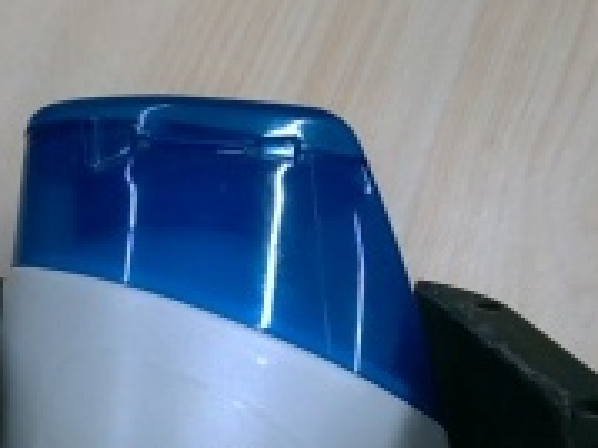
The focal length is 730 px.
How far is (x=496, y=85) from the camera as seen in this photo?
0.17 meters

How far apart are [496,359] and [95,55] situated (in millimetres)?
99

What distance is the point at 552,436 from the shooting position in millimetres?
75

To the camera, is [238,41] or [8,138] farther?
[238,41]

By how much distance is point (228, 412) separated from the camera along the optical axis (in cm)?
7.5

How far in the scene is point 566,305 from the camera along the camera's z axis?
15.2 cm

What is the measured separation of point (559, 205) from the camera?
16.0 centimetres

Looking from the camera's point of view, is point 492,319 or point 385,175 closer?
point 492,319

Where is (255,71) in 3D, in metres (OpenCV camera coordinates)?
(-0.009, -0.031, 0.152)

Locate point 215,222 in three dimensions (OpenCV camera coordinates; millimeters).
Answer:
(-9, 0, 81)

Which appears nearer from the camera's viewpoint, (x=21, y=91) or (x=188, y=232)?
(x=188, y=232)

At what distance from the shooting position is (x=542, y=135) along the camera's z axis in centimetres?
16.5

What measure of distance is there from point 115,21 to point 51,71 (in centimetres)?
1.7

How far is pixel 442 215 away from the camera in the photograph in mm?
152

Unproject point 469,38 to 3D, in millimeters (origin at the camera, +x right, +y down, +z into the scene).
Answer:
(35, -39, 169)

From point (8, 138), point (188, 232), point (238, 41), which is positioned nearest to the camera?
point (188, 232)

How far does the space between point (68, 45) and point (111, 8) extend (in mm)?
13

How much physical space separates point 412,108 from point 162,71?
0.05 metres

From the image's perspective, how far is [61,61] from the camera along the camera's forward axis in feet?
0.46

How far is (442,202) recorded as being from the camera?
0.15 meters

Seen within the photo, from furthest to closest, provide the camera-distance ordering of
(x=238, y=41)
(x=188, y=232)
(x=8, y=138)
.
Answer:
(x=238, y=41) → (x=8, y=138) → (x=188, y=232)

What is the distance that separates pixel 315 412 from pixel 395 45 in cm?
10.4

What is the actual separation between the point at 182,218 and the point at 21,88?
0.07 metres
